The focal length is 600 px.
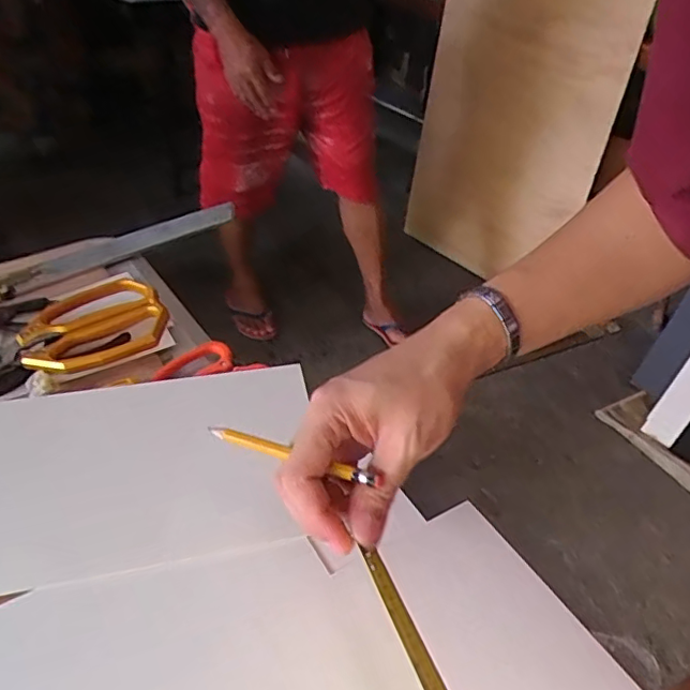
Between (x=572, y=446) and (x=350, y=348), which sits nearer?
(x=572, y=446)

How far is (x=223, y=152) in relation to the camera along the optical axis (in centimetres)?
135.4

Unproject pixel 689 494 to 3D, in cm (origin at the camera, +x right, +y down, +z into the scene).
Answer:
(74.0, 32.1, 128.9)

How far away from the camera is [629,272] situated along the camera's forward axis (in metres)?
0.361

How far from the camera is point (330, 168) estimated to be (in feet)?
4.972

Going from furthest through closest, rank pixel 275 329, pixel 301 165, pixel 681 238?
pixel 275 329 > pixel 301 165 > pixel 681 238

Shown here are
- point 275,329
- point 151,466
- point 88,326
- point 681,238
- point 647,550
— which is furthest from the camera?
point 275,329

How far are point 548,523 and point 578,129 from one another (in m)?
1.346

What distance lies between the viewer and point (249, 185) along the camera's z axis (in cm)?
148.7

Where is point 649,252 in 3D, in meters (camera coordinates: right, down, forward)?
(0.182, -0.055, 0.359)

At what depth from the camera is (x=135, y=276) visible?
0.606 metres

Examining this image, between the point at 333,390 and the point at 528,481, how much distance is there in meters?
1.120

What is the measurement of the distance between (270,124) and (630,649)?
1.283 metres

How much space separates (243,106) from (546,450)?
1.033m

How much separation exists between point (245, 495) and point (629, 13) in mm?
1597

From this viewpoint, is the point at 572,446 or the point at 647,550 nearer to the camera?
the point at 647,550

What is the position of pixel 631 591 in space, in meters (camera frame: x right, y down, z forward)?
(0.536, 0.462, 1.123)

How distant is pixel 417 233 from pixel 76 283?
1.592m

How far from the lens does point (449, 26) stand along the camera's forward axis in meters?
1.892

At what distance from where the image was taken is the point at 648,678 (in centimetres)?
100.2

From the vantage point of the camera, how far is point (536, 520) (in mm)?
1255

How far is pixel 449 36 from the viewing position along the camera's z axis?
1.899m

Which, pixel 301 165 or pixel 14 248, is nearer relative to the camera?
pixel 301 165
